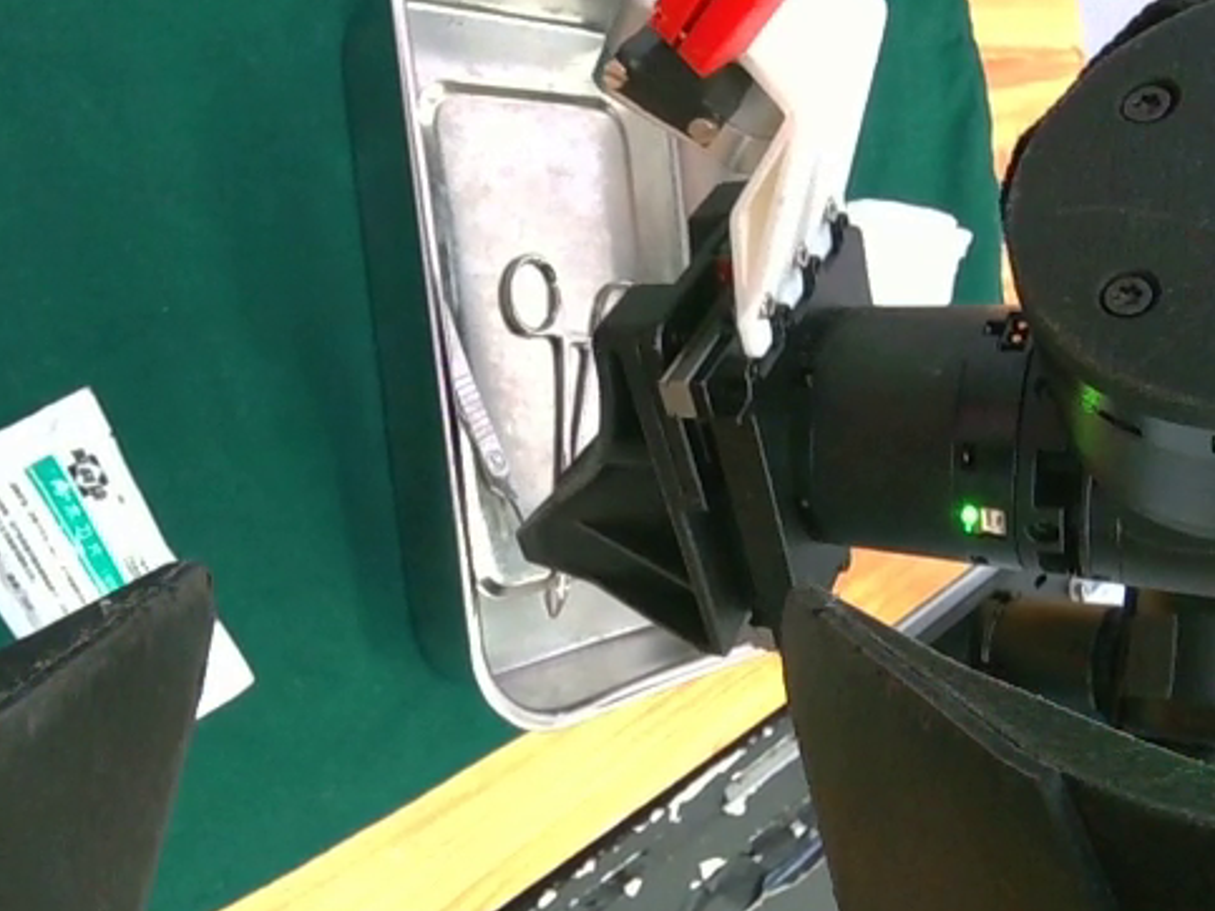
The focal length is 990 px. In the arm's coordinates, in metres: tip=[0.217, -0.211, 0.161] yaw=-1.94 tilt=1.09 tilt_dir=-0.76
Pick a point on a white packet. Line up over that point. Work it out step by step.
White packet: pixel (41, 509)
Where the gripper would land: (179, 573)
Offset right in the image: about -0.037 m
Offset up in the image: about 0.016 m
Image right, in the arm's axes = (cos(yaw), sin(yaw)) = (cos(-1.94), sin(-1.94)) = (-0.361, -0.933)
Image up, in the arm's axes = (-sin(yaw), cos(yaw)) = (0.933, -0.361)
Move = offset right * image right + offset up * image up = -0.037 * (-0.361, -0.933) + 0.016 * (0.933, -0.361) = (0.028, 0.029) m
New position = tip + move = (0.217, -0.211) + (0.028, 0.029) = (0.245, -0.182) m
Distance to move = sqrt(0.028^2 + 0.029^2) = 0.040 m
Lined up already (within 0.02 m)? 0.040 >= 0.02, so no
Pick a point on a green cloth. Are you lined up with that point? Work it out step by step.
Green cloth: pixel (13, 144)
Where the gripper would land: (179, 573)
Offset right in the image: about -0.049 m
Offset up in the image: about 0.108 m
Image right, in the arm's axes = (cos(yaw), sin(yaw)) = (cos(-1.94), sin(-1.94)) = (-0.361, -0.933)
Image up, in the arm's axes = (-sin(yaw), cos(yaw)) = (0.933, -0.361)
Move = offset right * image right + offset up * image up = -0.049 * (-0.361, -0.933) + 0.108 * (0.933, -0.361) = (0.118, 0.007) m
New position = tip + move = (0.217, -0.211) + (0.118, 0.007) = (0.335, -0.204) m
Distance to move = sqrt(0.118^2 + 0.007^2) = 0.118 m
Lined up (within 0.02 m)? 0.118 >= 0.02, so no
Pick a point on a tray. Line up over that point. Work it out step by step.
Tray: pixel (534, 164)
Where the gripper would land: (179, 573)
Offset right in the image: about 0.117 m
Offset up in the image: about 0.144 m
Image right, in the arm's axes = (cos(yaw), sin(yaw)) = (cos(-1.94), sin(-1.94)) = (-0.361, -0.933)
Image up, in the arm's axes = (-sin(yaw), cos(yaw)) = (0.933, -0.361)
Move = offset right * image right + offset up * image up = 0.117 * (-0.361, -0.933) + 0.144 * (0.933, -0.361) = (0.092, -0.161) m
New position = tip + move = (0.217, -0.211) + (0.092, -0.161) = (0.309, -0.372) m
Distance to move = sqrt(0.092^2 + (-0.161)^2) = 0.185 m
Lined up already (within 0.02 m)? 0.185 >= 0.02, so no
